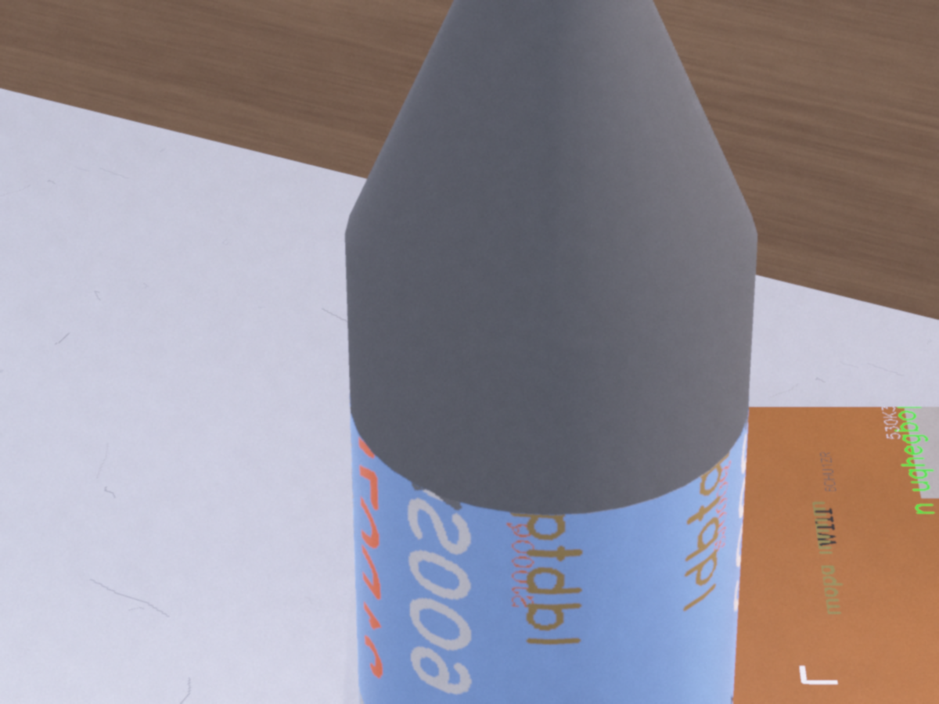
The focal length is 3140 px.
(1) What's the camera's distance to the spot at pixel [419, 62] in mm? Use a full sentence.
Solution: The z-distance from the camera to the spot at pixel [419, 62] is 1311 mm.
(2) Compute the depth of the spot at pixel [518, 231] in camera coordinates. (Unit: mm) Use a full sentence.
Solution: Seen from the camera, the spot at pixel [518, 231] lies at a depth of 543 mm.
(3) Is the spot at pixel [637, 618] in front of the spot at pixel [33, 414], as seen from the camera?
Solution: Yes
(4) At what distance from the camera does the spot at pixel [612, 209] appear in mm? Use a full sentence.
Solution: In camera coordinates, the spot at pixel [612, 209] has a depth of 544 mm.
